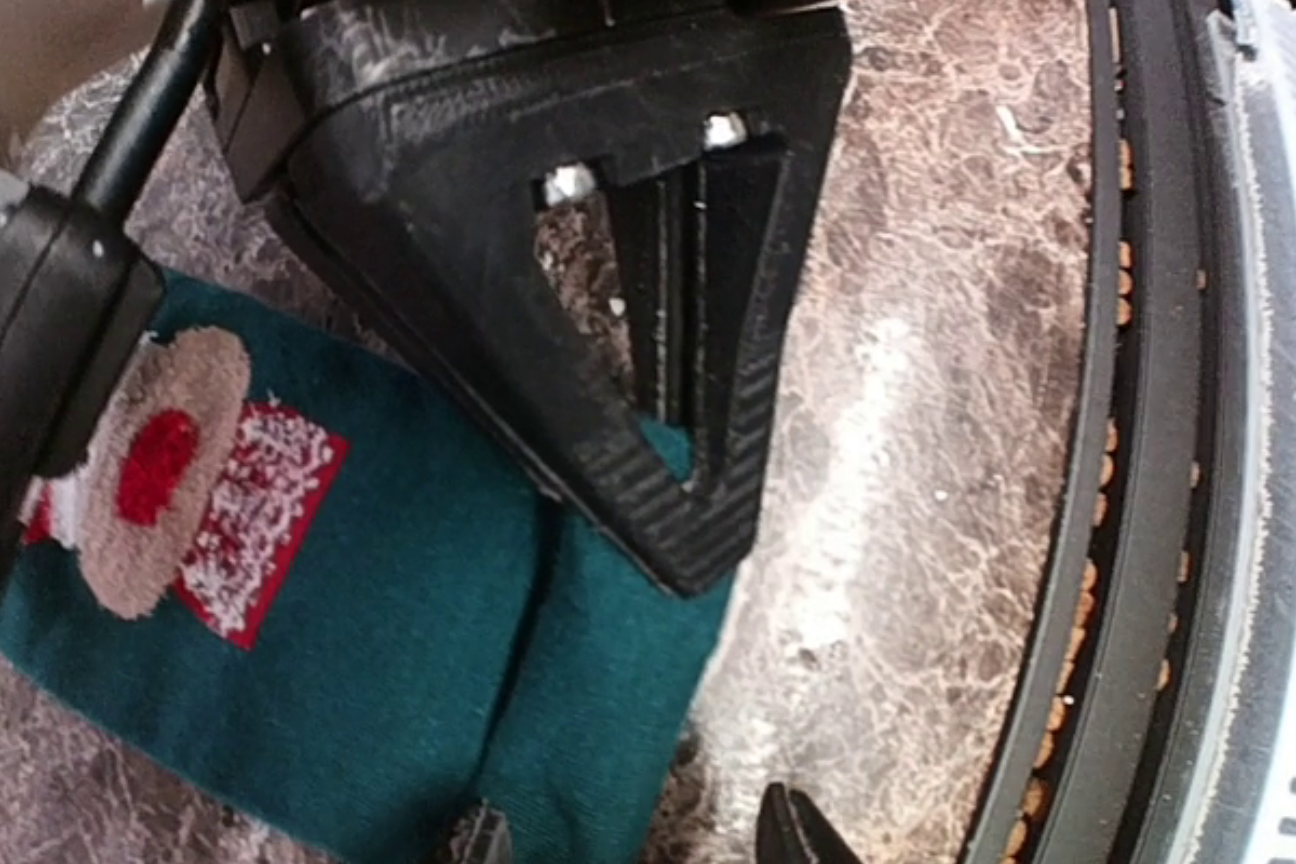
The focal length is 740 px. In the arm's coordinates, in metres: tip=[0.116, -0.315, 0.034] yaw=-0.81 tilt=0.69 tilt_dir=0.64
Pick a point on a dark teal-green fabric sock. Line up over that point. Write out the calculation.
Dark teal-green fabric sock: at (450, 649)
Spot straight below the gripper: (625, 804)
Error right in the picture ≈ -0.027 m
Error up in the picture ≈ 0.023 m
Picture right, in the arm's axes = (cos(yaw), sin(yaw)) = (cos(-0.81), sin(-0.81)) = (0.689, -0.724)
Picture up, in the arm's axes = (-sin(yaw), cos(yaw)) = (0.724, 0.689)
Move = error right × picture right + error up × picture up = -0.027 × (0.689, -0.724) + 0.023 × (0.724, 0.689) = (-0.002, 0.035) m
Target = tip + move = (0.116, -0.315) + (-0.002, 0.035) = (0.114, -0.280) m
Length of the move = √((-0.002)² + 0.035²) = 0.035 m
Lined up before the move (within 0.02 m)? 0.035 ≥ 0.02, so no
